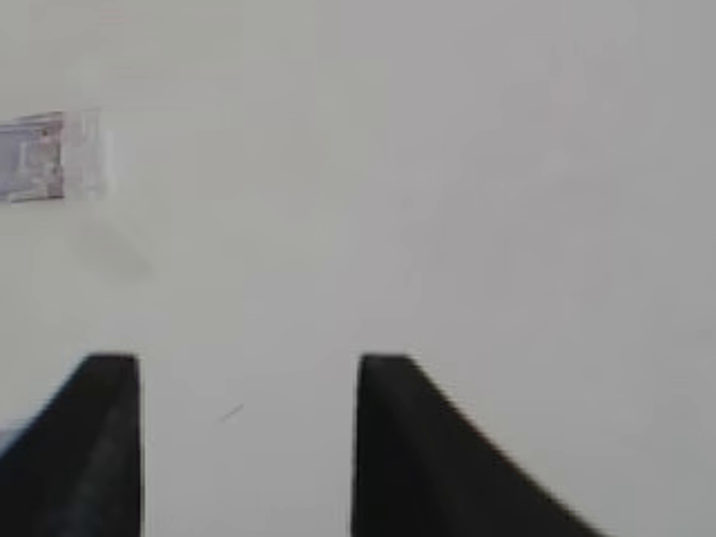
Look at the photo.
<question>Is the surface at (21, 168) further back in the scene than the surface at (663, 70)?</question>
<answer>no</answer>
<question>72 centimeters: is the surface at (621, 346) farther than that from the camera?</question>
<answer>no</answer>
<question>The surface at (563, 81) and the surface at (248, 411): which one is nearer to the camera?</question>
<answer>the surface at (248, 411)</answer>
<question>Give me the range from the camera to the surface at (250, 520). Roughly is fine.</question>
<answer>approx. 30 centimeters</answer>
